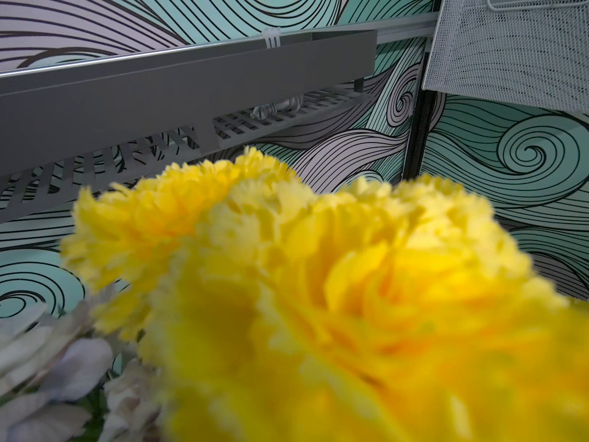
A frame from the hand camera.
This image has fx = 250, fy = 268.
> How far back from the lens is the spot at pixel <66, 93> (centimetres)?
Roughly 14.2 centimetres from the viewpoint.
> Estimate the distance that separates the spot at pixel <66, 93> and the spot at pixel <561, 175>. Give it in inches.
26.1 inches
